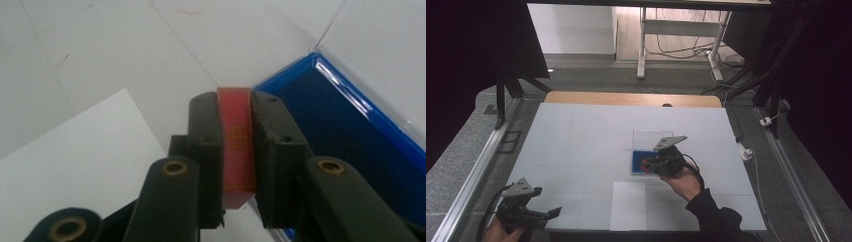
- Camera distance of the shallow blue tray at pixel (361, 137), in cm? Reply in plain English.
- The depth at the shallow blue tray at pixel (361, 137) is 16.9cm.
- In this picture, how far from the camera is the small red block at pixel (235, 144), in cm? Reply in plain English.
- The depth of the small red block at pixel (235, 144) is 9.5cm.
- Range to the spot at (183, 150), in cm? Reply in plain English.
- The estimated depth of the spot at (183, 150) from the camera is 8.2cm.
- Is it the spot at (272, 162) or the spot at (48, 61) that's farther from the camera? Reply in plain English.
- Of the spot at (272, 162) and the spot at (48, 61), the one sitting further away is the spot at (48, 61).
